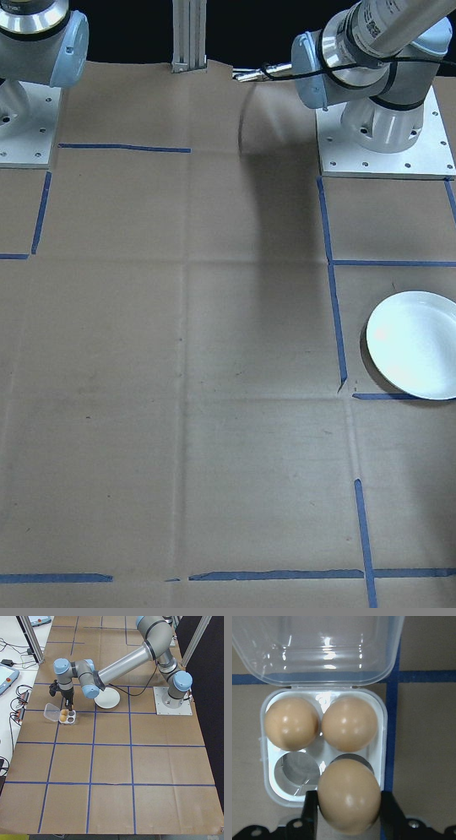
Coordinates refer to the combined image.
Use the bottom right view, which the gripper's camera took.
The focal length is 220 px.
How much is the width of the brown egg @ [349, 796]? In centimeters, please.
4.0
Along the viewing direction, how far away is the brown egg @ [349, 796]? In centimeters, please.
13.2
